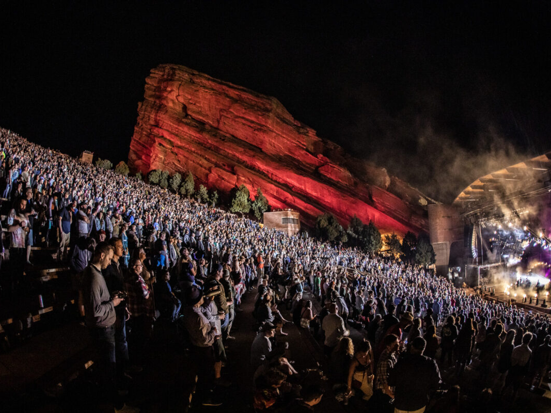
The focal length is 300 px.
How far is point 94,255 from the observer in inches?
140

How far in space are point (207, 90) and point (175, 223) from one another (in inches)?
2934

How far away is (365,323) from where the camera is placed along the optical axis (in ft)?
31.2

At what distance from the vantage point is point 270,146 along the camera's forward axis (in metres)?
73.4

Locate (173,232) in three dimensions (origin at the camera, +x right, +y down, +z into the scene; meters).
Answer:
(-3.60, 0.92, 10.84)

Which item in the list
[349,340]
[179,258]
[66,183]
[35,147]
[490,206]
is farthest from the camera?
[35,147]

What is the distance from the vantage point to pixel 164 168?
76468 millimetres

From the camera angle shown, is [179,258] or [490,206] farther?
[490,206]

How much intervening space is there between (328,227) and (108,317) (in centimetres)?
5234

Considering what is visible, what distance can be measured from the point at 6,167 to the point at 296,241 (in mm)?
22822

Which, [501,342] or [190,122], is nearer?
[501,342]

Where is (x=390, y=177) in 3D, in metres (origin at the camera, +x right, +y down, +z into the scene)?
(26.46, -6.63, 68.97)

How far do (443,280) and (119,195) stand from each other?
1175 inches

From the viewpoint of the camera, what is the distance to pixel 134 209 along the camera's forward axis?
1365cm

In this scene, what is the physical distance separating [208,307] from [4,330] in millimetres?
2544

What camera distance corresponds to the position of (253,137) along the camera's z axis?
7480 centimetres

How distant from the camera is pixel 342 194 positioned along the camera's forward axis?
65.5 meters

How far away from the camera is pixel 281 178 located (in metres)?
68.7

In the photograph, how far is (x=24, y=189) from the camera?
8.14 metres

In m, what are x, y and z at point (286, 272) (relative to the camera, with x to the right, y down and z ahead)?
(0.55, 3.28, 15.14)

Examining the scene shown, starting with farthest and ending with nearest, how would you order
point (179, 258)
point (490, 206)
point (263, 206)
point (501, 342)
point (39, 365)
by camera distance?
1. point (263, 206)
2. point (490, 206)
3. point (179, 258)
4. point (501, 342)
5. point (39, 365)

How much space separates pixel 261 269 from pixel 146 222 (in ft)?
17.7

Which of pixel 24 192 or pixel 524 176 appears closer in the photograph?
pixel 24 192
